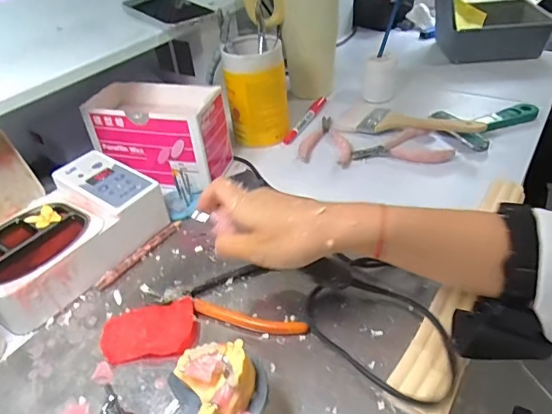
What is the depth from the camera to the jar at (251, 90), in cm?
62.2
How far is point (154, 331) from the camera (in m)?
0.39
